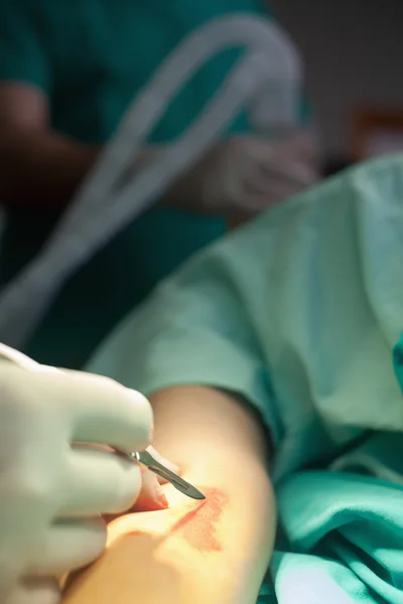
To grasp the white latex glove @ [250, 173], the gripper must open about nine centimetres.
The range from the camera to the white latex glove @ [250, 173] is one hundred thirty-five centimetres.
